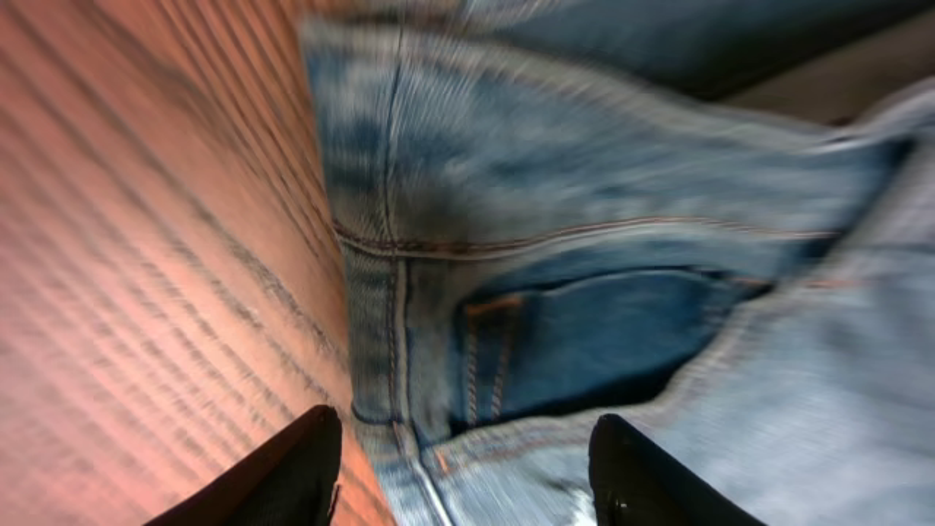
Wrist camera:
Relative to the gripper, the pocket is on the right.
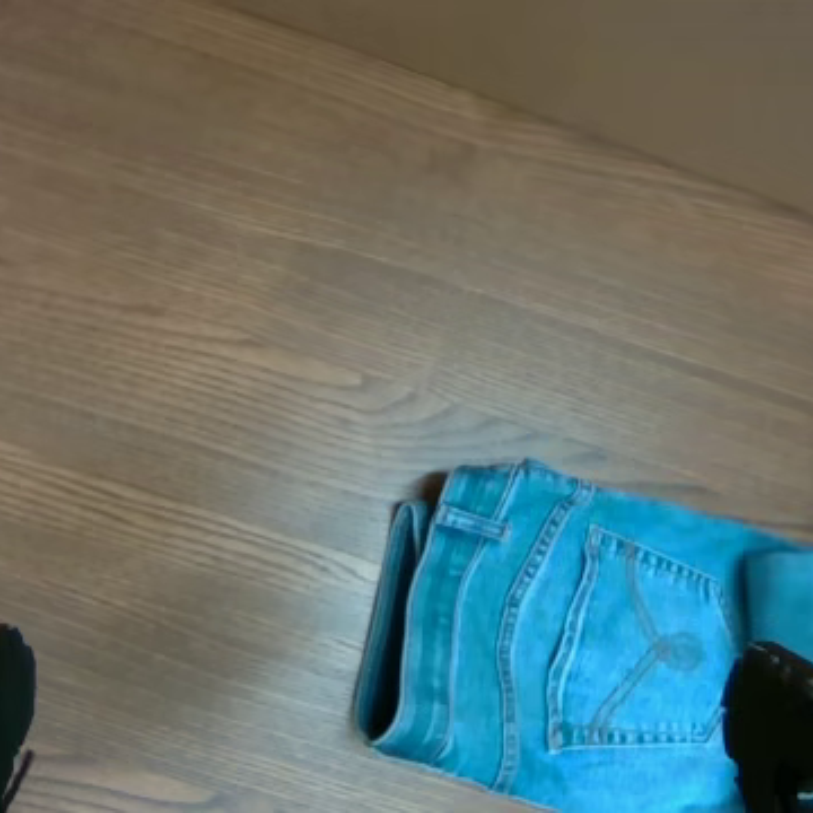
Relative to the gripper, the denim is on the right.
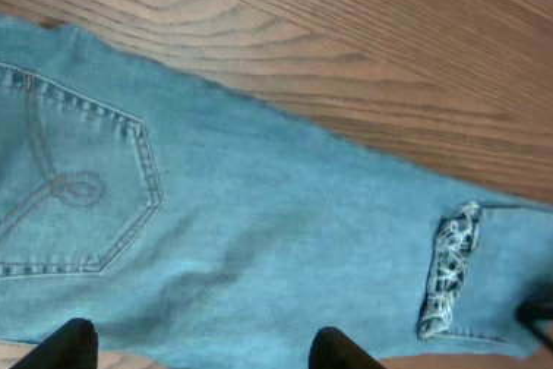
Relative to the gripper, the back pocket is on the left.
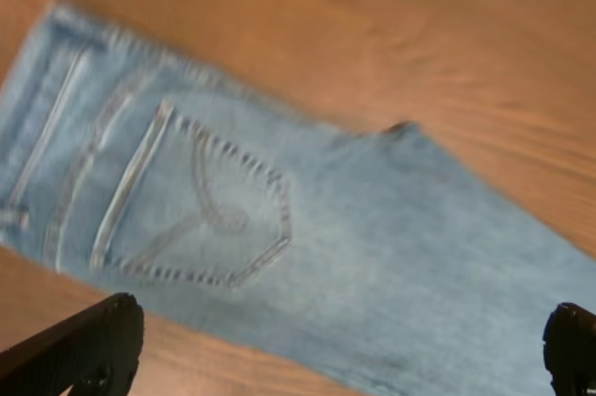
Relative to the gripper, the denim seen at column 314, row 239 is on the left.
